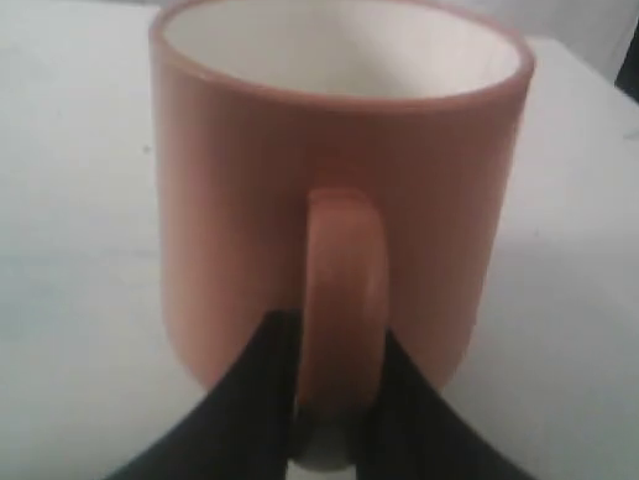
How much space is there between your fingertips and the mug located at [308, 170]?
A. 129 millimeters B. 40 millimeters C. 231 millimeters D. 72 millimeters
B. 40 millimeters
